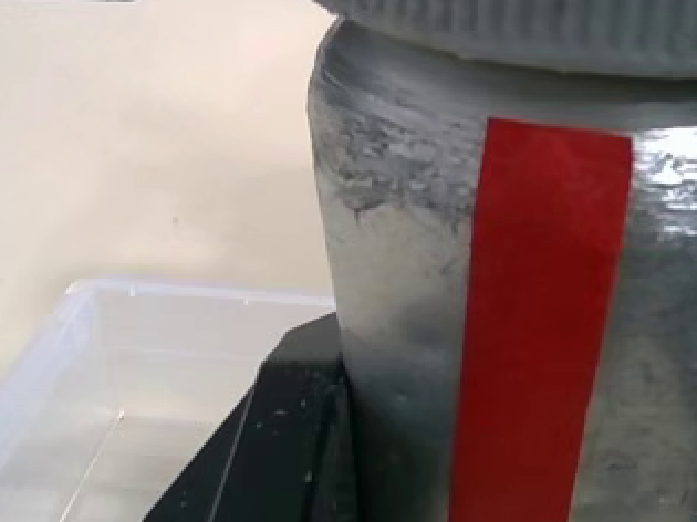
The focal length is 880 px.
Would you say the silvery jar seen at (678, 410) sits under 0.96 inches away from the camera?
No.
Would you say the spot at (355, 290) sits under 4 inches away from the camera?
Yes.
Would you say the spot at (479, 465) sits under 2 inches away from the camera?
No.
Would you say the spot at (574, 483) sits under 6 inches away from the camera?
Yes.
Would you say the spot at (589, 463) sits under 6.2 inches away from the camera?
Yes.
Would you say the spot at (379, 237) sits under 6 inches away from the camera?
Yes.
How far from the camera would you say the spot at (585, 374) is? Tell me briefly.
The distance from the camera to the spot at (585, 374) is 2.4 inches.
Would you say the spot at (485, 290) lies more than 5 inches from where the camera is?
No.
